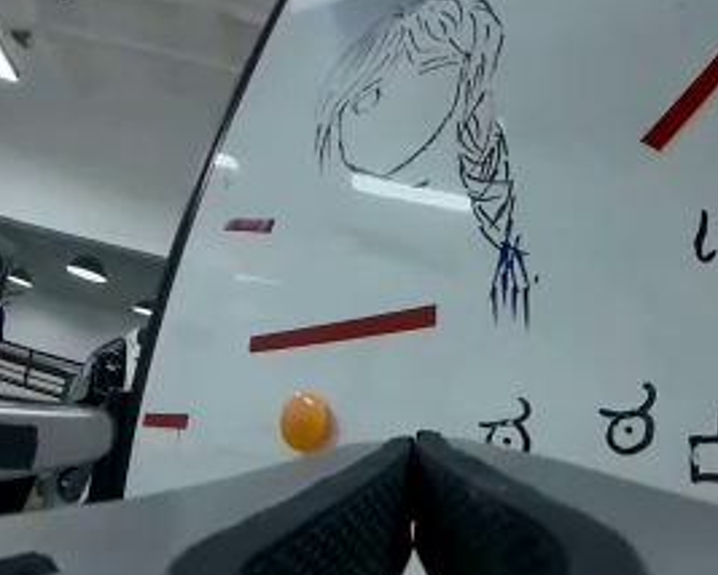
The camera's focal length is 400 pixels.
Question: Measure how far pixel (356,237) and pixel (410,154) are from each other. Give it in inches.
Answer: I'd say 2.3 inches.

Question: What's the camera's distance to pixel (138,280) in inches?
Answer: It's 192.3 inches away.

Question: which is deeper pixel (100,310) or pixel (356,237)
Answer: Pixel (100,310) is farther.

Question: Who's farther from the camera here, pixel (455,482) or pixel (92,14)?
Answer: Pixel (92,14), it's more distant.

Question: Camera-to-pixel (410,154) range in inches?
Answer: That's 9.0 inches.

